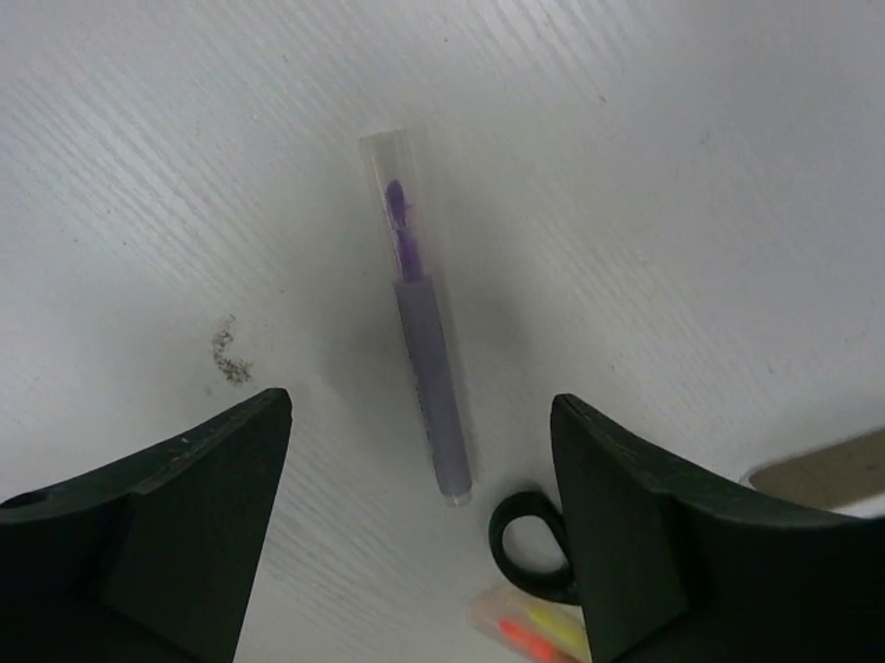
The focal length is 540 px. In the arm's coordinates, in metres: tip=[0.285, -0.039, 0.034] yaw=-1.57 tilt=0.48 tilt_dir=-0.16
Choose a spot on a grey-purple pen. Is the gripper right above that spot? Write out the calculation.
Grey-purple pen: at (422, 373)
Going straight down, the gripper lands at: (414, 375)
Error right in the image ≈ 0.002 m
Error up in the image ≈ 0.001 m
Image right, in the arm's axes = (cos(yaw), sin(yaw)) = (cos(-1.57), sin(-1.57)) = (0.001, -1.000)
Image up, in the arm's axes = (-sin(yaw), cos(yaw)) = (1.000, 0.001)
Move = error right × image right + error up × image up = 0.002 × (0.001, -1.000) + 0.001 × (1.000, 0.001) = (0.001, -0.002) m
New position = tip + move = (0.285, -0.039) + (0.001, -0.002) = (0.286, -0.041) m
Distance to move = √(0.001² + (-0.002)²) = 0.002 m
Lined up (within 0.02 m)? 0.002 < 0.02, so yes
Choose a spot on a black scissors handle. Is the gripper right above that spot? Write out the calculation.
Black scissors handle: at (533, 546)
Going straight down, the gripper lands at: (414, 375)
Error right in the image ≈ 0.043 m
Error up in the image ≈ -0.075 m
Image right, in the arm's axes = (cos(yaw), sin(yaw)) = (cos(-1.57), sin(-1.57)) = (0.001, -1.000)
Image up, in the arm's axes = (-sin(yaw), cos(yaw)) = (1.000, 0.001)
Move = error right × image right + error up × image up = 0.043 × (0.001, -1.000) + (-0.075) × (1.000, 0.001) = (-0.075, -0.043) m
New position = tip + move = (0.285, -0.039) + (-0.075, -0.043) = (0.210, -0.082) m
Distance to move = √((-0.075)² + (-0.043)²) = 0.086 m
Lined up (within 0.02 m)? 0.086 ≥ 0.02, so no
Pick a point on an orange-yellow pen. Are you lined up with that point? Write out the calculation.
Orange-yellow pen: at (539, 638)
Going straight down, the gripper lands at: (414, 375)
Error right in the image ≈ 0.048 m
Error up in the image ≈ -0.119 m
Image right, in the arm's axes = (cos(yaw), sin(yaw)) = (cos(-1.57), sin(-1.57)) = (0.001, -1.000)
Image up, in the arm's axes = (-sin(yaw), cos(yaw)) = (1.000, 0.001)
Move = error right × image right + error up × image up = 0.048 × (0.001, -1.000) + (-0.119) × (1.000, 0.001) = (-0.119, -0.048) m
New position = tip + move = (0.285, -0.039) + (-0.119, -0.048) = (0.166, -0.087) m
Distance to move = √((-0.119)² + (-0.048)²) = 0.128 m
Lined up (within 0.02 m)? 0.128 ≥ 0.02, so no
